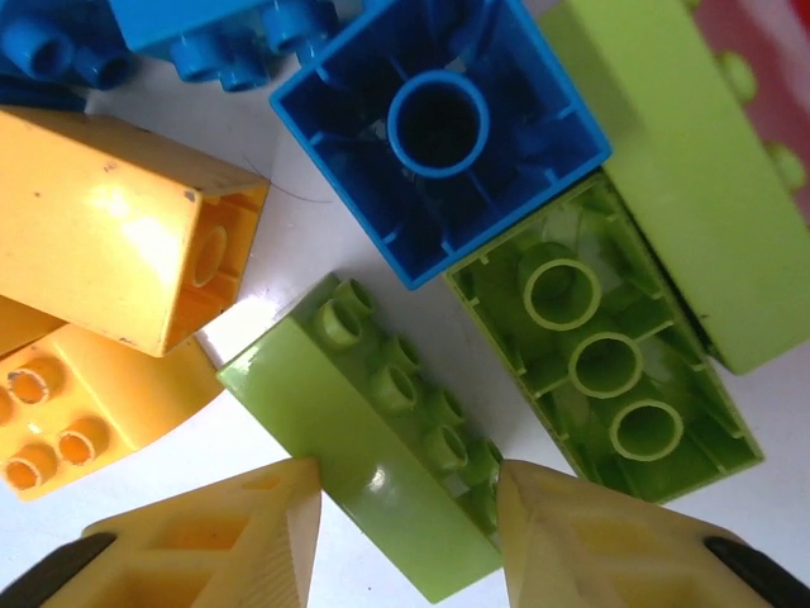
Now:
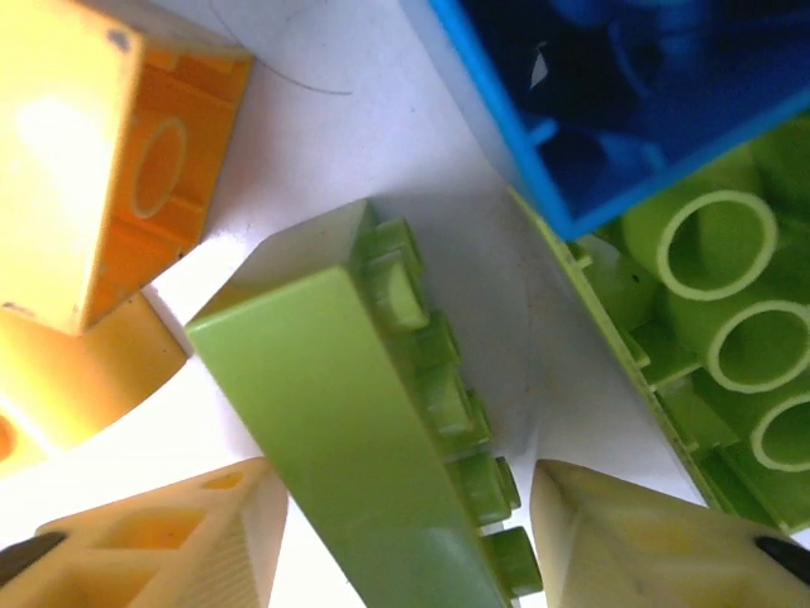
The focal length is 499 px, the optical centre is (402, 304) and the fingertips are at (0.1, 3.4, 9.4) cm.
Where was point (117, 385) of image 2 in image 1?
[178, 400]
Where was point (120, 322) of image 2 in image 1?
[181, 357]
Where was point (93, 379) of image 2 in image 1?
[162, 395]
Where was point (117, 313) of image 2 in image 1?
[178, 351]
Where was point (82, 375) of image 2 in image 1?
[156, 392]
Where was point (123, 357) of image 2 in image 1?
[182, 381]
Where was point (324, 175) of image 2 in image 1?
[317, 254]
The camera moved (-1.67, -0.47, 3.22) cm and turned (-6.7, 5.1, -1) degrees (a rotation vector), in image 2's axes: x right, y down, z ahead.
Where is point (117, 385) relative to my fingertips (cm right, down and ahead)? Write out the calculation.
Same point in image 1: (178, 400)
Lens distortion: small
Without the rotation = (178, 400) rotated by (6.7, -5.1, 1) degrees = (125, 339)
Parallax in y = 339 - 385 = -46 px
Pixels from centre = 339 - 304 = 35 px
Depth = (focal length * move down - pixels from centre * move ahead) / parallax = (499 * (-0.47) - 35 * 3.22) / (-46) = (-234.53 - 112.7) / (-46) = -347.23 / (-46) = 7.5 cm
Right of the camera = (x - centre x) * depth / focal length = (117 - 402) * 7.5 / 499 = -4.3 cm
Down from the camera = (y - centre y) * depth / focal length = (385 - 304) * 7.5 / 499 = 1.2 cm
From the fingertips = (right, down, depth) - fingertips = (-4.3, 1.2, 7.5) - (0.1, 3.4, 9.4) = (-4.4, -2.2, -1.9) cm
Between the fingers? no
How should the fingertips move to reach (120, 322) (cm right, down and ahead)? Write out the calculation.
Same point in image 1: (181, 357)
Lens distortion: small
Without the rotation = (181, 357) rotated by (6.7, -5.1, 1) degrees = (126, 295)
Parallax in y = 295 - 322 = -27 px
Pixels from centre = 295 - 304 = -9 px
Depth = (focal length * move down - pixels from centre * move ahead) / parallax = (499 * (-0.47) - (-9) * 3.22) / (-27) = (-234.53 - (-28.98)) / (-27) = -205.55 / (-27) = 7.6 cm
Right of the camera = (x - centre x) * depth / focal length = (120 - 402) * 7.6 / 499 = -4.3 cm
Down from the camera = (y - centre y) * depth / focal length = (322 - 304) * 7.6 / 499 = 0.3 cm
From the fingertips = (right, down, depth) - fingertips = (-4.3, 0.3, 7.6) - (0.1, 3.4, 9.4) = (-4.4, -3.1, -1.8) cm
Between the fingers? no
